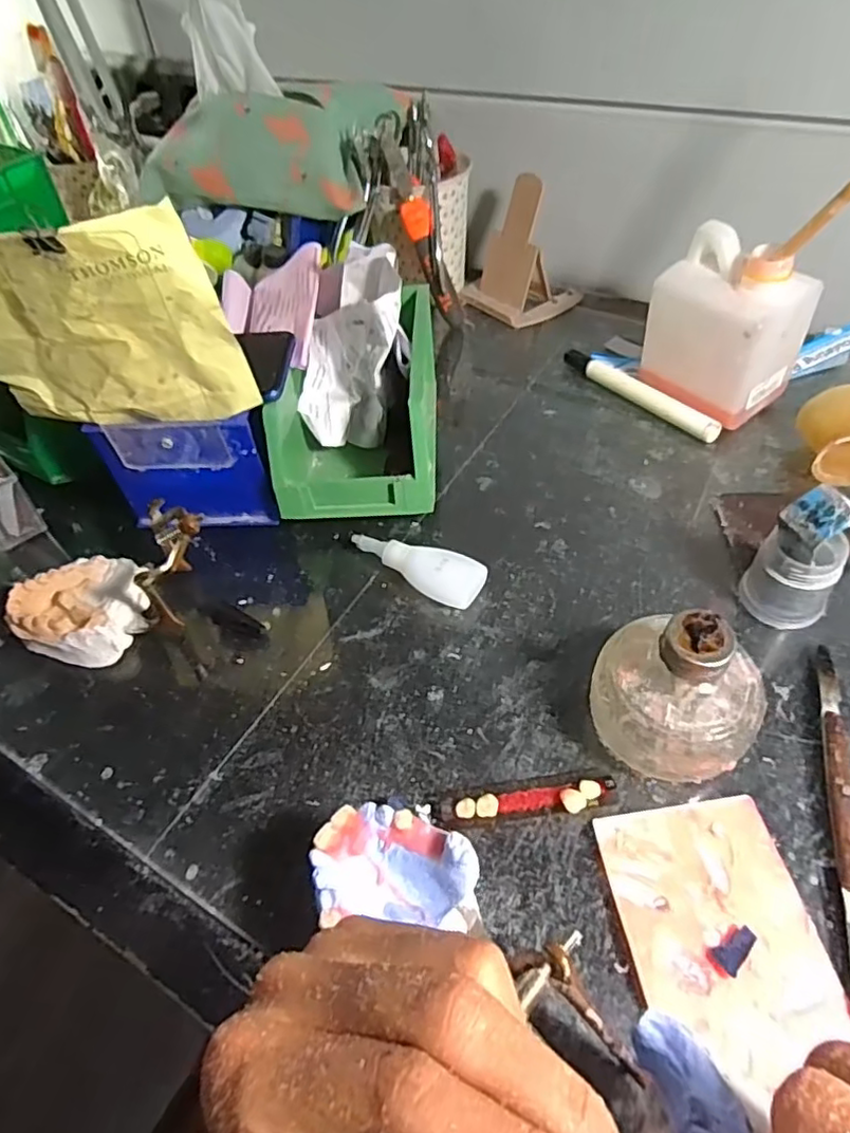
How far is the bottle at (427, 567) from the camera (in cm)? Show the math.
Edges: (350, 538), (481, 591)
Actual size across the view ≈ 8.7 cm
Size in pixels = √((481 − 350)² + (591 − 538)²) = 141 px
Focal length ≈ 640 px
Distance = focal length × actual size ÷ size in pixels = 640 × 8.7 ÷ 141 = 39.5 cm
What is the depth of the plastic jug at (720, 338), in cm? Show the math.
Edges: (765, 245), (677, 400)
Actual size across the view ≈ 12.7 cm
Size in pixels = √((765 − 677)² + (400 − 245)²) = 178 px
Distance = focal length × actual size ÷ size in pixels = 640 × 12.7 ÷ 178 = 45.7 cm
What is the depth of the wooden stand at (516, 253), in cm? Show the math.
Edges: (536, 175), (473, 308)
Actual size across the view ≈ 13.3 cm
Size in pixels = √((536 − 473)² + (308 − 175)²) = 147 px
Distance = focal length × actual size ÷ size in pixels = 640 × 13.3 ÷ 147 = 57.9 cm
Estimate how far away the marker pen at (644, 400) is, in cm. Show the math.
Edges: (565, 352), (719, 437)
Actual size across the view ≈ 13.7 cm
Size in pixels = √((719 − 565)² + (437 − 352)²) = 176 px
Distance = focal length × actual size ÷ size in pixels = 640 × 13.7 ÷ 176 = 49.8 cm
